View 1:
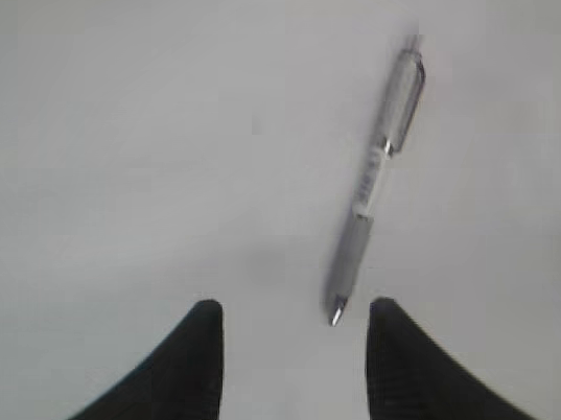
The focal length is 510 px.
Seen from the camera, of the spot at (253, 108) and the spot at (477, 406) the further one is the spot at (253, 108).
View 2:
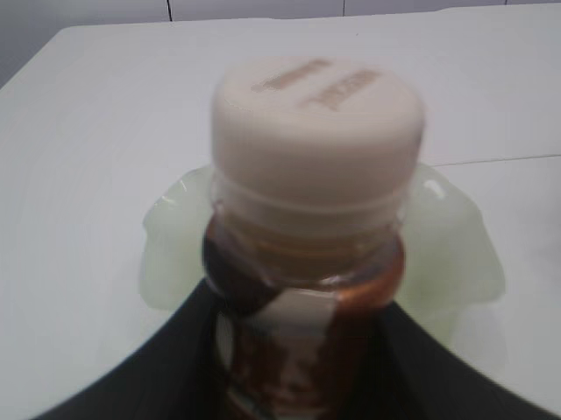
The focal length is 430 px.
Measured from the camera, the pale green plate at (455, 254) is 26.8 centimetres away.
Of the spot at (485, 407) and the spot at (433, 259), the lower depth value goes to the spot at (485, 407).
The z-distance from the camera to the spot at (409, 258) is 31.0 centimetres.
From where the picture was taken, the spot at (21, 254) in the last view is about 33.8 centimetres away.
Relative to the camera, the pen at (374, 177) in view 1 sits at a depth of 24.1 centimetres.
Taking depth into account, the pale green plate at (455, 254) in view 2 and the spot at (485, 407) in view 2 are 21.9 centimetres apart.
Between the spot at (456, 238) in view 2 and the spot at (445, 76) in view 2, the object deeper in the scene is the spot at (445, 76) in view 2.
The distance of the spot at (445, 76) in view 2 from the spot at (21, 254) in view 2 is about 56.4 centimetres.
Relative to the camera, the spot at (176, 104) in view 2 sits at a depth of 57.5 centimetres.
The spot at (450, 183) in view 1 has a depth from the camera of 25.3 centimetres.
